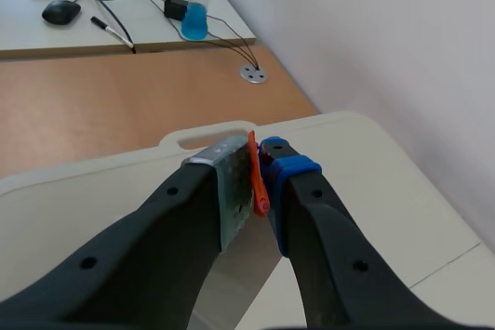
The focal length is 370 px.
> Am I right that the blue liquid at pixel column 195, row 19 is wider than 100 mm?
No.
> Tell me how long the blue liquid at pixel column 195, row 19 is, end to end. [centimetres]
9.1 cm.
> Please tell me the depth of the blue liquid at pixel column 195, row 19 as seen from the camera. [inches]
37.2 in.
